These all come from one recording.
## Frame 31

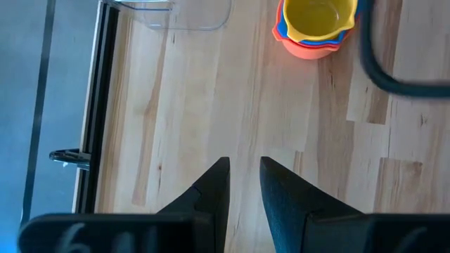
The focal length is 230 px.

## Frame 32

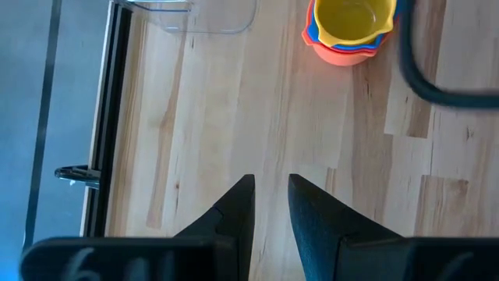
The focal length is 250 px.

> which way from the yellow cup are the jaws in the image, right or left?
left
